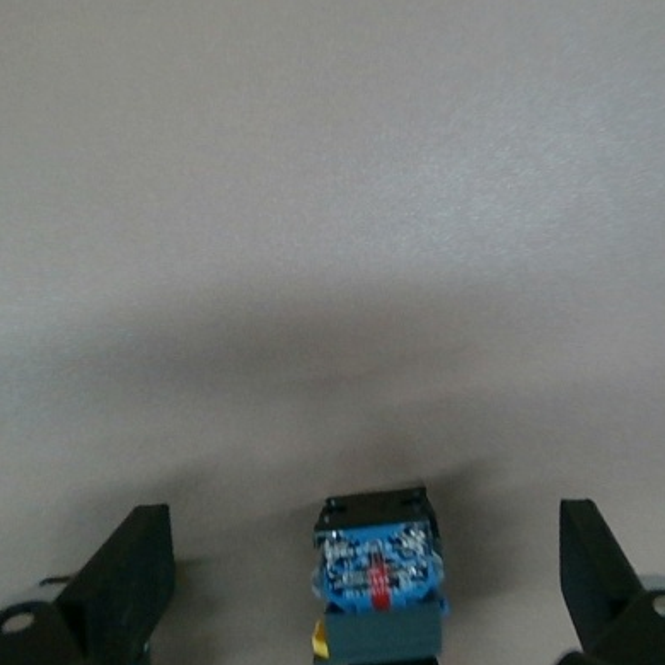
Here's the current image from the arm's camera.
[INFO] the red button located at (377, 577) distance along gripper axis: 1 cm.
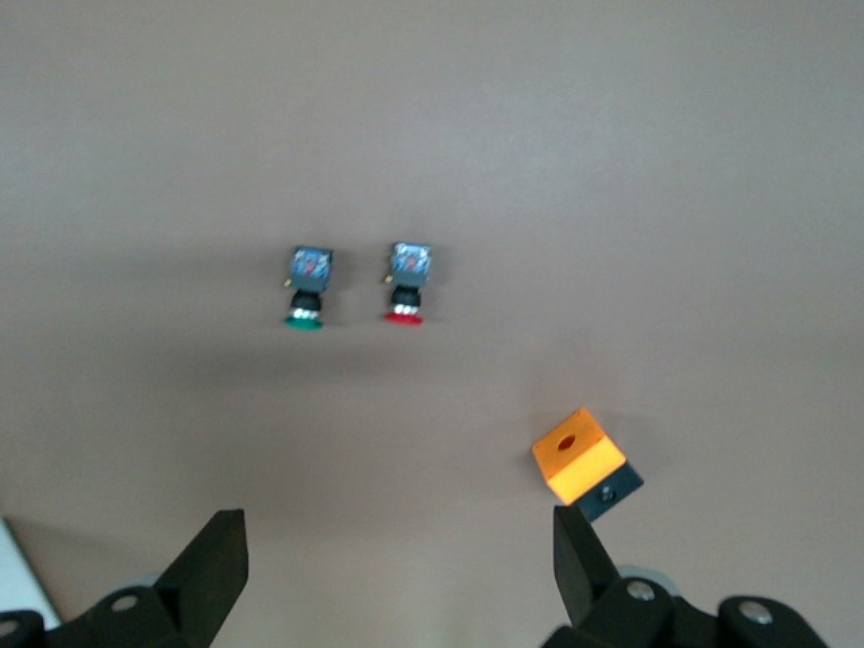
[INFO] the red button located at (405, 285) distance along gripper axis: 35 cm.
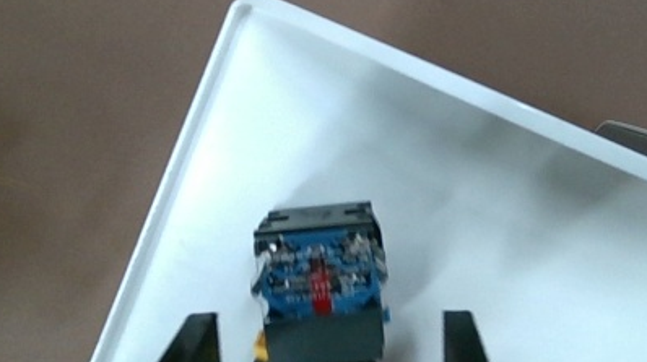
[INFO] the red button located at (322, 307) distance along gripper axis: 1 cm.
